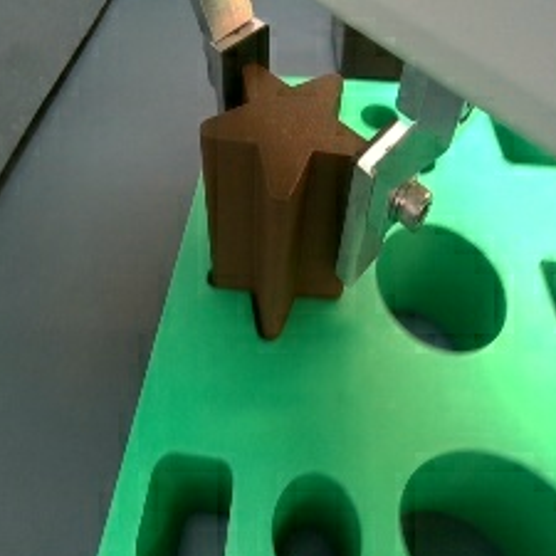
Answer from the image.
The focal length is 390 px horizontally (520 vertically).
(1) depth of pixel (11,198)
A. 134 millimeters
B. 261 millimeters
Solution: B
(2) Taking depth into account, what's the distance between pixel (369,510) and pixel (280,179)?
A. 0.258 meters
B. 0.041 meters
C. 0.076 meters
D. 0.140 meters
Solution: C
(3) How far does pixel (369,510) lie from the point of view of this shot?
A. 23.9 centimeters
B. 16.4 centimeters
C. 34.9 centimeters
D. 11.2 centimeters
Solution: D
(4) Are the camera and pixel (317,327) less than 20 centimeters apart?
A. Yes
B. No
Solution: A
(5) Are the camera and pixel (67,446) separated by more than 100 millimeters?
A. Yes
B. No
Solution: A
